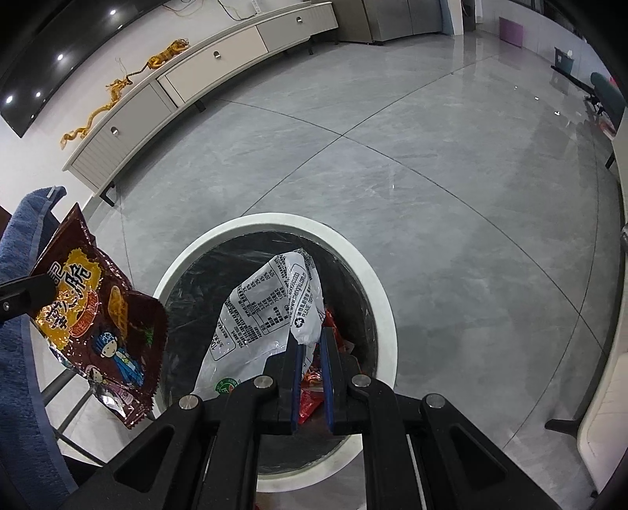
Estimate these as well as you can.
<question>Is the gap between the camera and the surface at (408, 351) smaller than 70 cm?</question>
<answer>yes</answer>
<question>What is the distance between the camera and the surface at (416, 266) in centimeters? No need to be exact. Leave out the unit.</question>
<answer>43</answer>
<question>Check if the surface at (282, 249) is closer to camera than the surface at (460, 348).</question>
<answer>yes</answer>
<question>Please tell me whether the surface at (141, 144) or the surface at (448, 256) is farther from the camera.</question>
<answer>surface at (141, 144)</answer>
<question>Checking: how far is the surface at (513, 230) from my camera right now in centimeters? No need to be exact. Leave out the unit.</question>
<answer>39</answer>
